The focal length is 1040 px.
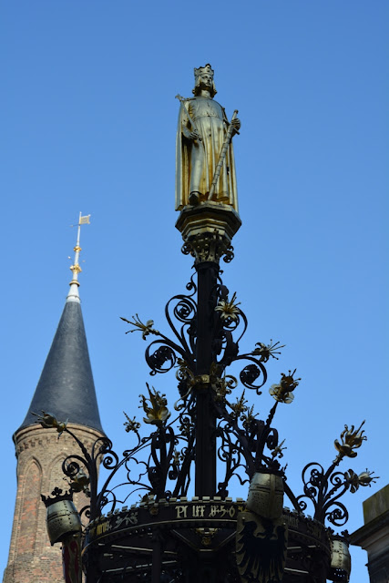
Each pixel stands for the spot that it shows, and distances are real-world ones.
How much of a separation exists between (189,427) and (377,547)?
6398mm

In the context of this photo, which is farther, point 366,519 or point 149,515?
point 366,519

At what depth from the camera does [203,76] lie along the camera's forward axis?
42.6ft

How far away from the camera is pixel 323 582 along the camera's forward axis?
10.3 meters

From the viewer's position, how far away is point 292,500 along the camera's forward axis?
10.2 meters

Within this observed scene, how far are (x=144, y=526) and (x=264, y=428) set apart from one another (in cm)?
146

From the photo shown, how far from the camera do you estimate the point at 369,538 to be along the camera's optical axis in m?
16.2

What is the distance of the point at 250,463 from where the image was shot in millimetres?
9781

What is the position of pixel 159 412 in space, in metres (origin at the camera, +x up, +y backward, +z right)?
(-1.17, -10.09, -0.34)

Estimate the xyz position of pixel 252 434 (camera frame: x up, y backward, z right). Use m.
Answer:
(-1.39, -10.08, 0.56)

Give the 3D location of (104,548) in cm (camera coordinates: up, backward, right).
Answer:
(-257, -1038, -90)

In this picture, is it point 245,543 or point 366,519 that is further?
point 366,519

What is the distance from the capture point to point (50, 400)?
55.3 m

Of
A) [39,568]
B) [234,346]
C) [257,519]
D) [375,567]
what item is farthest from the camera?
[39,568]

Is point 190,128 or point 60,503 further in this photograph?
point 190,128

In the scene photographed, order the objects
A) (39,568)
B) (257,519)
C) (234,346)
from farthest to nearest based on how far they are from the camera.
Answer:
(39,568) → (234,346) → (257,519)

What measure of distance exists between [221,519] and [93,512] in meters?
1.55

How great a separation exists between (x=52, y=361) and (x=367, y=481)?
1935 inches

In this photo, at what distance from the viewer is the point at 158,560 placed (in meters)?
9.40

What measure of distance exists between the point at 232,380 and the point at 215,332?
712 millimetres

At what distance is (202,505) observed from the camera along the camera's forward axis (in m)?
9.60

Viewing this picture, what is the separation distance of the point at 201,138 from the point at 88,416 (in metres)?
44.8

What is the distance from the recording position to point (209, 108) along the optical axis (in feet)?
41.0
